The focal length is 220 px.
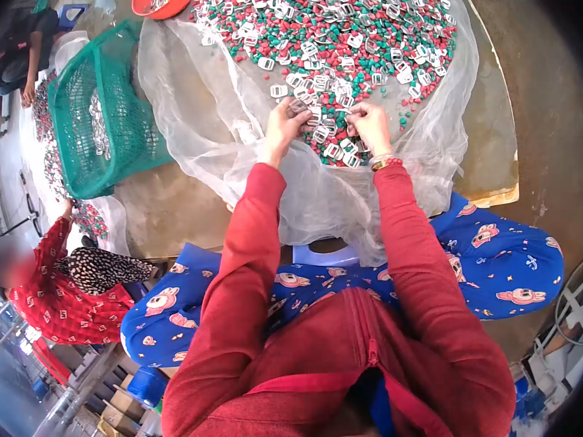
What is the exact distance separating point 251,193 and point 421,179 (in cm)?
31.7

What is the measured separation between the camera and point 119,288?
590 millimetres

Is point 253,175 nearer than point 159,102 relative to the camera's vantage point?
Yes

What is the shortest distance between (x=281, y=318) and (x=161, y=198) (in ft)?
1.714

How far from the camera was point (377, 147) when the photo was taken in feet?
1.170

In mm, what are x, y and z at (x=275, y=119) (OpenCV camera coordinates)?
(-27, -181, 380)

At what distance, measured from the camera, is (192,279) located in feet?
1.139

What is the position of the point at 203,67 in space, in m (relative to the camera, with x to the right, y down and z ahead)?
(-0.213, -0.386, 0.438)

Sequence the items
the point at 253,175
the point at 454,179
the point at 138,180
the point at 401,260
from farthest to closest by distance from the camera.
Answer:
the point at 138,180
the point at 454,179
the point at 253,175
the point at 401,260

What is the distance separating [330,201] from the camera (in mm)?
479

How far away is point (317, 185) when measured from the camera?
49.8 centimetres

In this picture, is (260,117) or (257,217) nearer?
(257,217)

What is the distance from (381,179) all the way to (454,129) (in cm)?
28.8

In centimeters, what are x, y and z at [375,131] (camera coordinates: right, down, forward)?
(15.1, -15.4, 35.6)

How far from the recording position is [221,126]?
504mm

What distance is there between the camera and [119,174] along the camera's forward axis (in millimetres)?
452

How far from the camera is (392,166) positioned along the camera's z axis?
0.341 meters

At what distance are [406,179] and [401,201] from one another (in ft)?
0.139

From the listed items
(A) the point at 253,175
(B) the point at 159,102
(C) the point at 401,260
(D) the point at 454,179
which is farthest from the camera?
(D) the point at 454,179

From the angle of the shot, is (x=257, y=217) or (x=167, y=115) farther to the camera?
(x=167, y=115)

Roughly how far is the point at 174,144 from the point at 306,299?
407mm

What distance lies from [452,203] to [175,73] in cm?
76.2

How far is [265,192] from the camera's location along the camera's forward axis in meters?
0.353
